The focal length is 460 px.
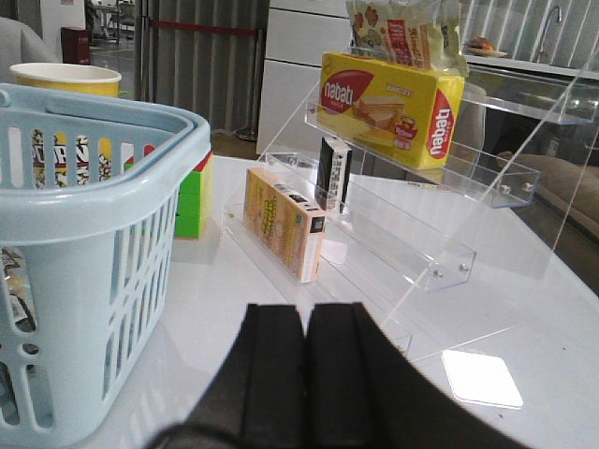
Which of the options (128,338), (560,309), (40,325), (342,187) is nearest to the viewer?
(40,325)

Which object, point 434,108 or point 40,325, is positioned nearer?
point 40,325

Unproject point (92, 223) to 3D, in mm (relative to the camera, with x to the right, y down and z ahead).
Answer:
(-90, 4, 204)

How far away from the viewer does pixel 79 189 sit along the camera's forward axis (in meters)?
0.206

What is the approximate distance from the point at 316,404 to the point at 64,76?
0.607m

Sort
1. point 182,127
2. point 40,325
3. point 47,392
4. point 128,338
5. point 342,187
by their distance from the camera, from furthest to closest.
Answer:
point 342,187 → point 182,127 → point 128,338 → point 47,392 → point 40,325

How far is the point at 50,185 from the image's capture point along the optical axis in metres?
0.406

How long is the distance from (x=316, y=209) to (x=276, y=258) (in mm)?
89

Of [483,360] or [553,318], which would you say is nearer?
[483,360]

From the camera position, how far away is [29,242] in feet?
0.633

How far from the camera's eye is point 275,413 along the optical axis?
75mm

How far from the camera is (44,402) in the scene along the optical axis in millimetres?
267

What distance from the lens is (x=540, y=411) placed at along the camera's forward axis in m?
0.378

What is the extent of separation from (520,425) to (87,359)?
319 mm

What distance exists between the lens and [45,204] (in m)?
0.192

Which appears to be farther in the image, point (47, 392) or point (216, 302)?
point (216, 302)

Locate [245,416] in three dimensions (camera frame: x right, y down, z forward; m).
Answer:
(-0.008, 0.032, 0.074)

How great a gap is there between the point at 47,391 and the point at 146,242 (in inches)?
3.96

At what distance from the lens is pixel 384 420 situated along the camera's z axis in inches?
2.79

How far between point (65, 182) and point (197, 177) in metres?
0.163

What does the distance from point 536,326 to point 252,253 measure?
0.324m

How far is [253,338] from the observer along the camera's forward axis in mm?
97

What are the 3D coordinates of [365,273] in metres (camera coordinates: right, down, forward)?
(0.082, 0.072, 0.551)
